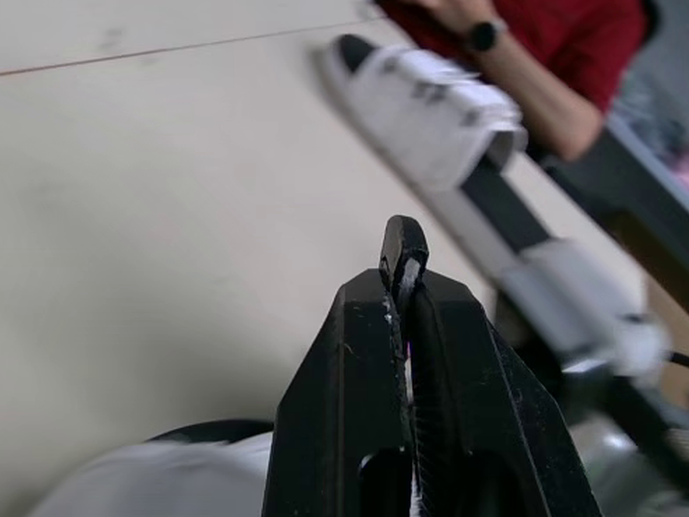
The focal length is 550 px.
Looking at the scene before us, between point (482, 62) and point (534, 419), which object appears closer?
point (534, 419)

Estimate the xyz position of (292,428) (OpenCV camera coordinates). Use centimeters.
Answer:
(-0.6, 1.9, 6.3)

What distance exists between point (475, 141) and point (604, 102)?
0.601m

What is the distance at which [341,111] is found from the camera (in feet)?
1.352

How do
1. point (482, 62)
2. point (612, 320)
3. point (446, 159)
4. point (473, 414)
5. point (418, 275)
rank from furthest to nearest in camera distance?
point (482, 62), point (446, 159), point (612, 320), point (418, 275), point (473, 414)

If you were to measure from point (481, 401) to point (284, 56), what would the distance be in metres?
0.390

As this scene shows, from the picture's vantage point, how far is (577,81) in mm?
858

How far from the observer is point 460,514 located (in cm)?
6.2

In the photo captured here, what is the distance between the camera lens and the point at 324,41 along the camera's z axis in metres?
0.473

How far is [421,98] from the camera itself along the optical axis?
388mm

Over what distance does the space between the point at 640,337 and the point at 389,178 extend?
25.7 centimetres

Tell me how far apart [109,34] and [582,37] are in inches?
31.33

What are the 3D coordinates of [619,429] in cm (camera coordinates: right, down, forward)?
(7.7, 4.8, 15.4)

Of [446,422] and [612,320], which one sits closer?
[446,422]

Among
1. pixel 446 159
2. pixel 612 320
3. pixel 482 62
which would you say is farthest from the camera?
pixel 482 62

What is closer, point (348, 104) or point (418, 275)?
point (418, 275)

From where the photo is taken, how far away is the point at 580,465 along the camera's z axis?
6.1 centimetres

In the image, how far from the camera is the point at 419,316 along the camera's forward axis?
82mm

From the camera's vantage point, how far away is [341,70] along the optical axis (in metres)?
0.414

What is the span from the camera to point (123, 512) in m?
0.116

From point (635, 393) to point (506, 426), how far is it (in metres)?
0.111

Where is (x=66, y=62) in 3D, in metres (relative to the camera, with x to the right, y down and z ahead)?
(-0.138, -0.097, 0.268)

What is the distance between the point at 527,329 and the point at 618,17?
88.7 cm
